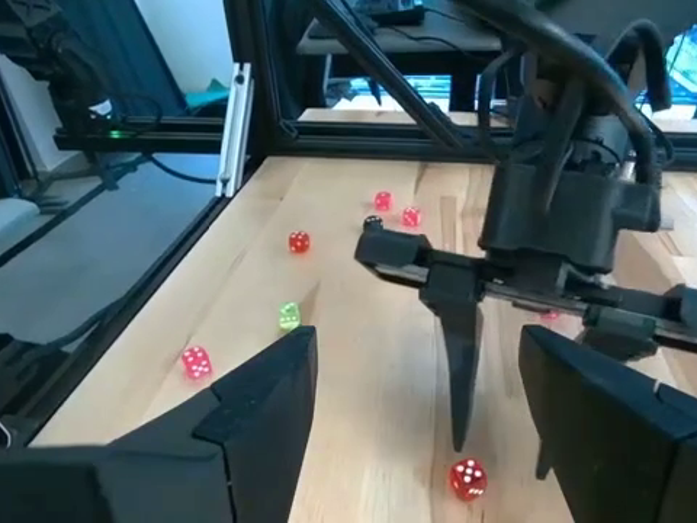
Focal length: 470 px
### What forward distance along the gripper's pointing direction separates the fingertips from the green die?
approx. 7.7 inches

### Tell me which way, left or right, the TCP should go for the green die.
left

